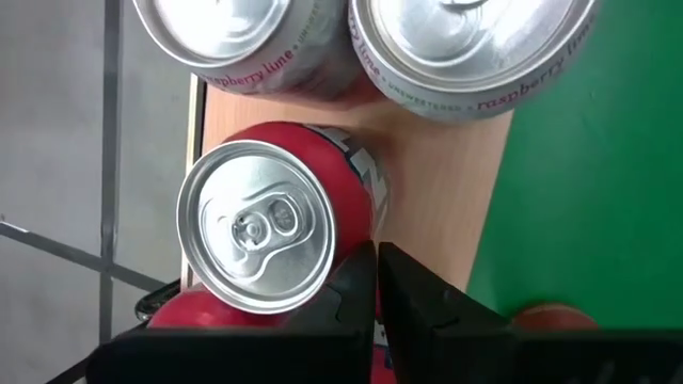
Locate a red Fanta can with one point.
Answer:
(256, 230)

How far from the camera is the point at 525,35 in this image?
0.074 meters

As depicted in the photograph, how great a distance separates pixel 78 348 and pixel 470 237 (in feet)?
7.135

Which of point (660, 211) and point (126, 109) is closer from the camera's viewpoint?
point (660, 211)

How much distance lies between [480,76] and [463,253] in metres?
0.147

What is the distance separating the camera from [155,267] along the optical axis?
4.799 feet

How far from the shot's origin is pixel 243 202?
108 mm

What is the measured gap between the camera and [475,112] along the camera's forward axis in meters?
0.091

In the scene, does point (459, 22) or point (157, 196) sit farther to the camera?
point (157, 196)

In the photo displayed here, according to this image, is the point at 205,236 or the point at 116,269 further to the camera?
the point at 116,269

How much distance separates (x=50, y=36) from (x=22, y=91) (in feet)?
0.965

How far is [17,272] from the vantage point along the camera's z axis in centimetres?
172.0

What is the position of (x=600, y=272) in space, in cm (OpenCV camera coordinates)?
(16.8, 5.1, 22.5)

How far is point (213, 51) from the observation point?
96mm

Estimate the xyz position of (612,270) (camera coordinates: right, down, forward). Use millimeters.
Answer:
(174, 49, 223)

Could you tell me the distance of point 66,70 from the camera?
140.5cm

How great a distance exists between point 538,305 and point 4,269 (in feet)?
7.915

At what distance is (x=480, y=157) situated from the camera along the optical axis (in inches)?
7.63
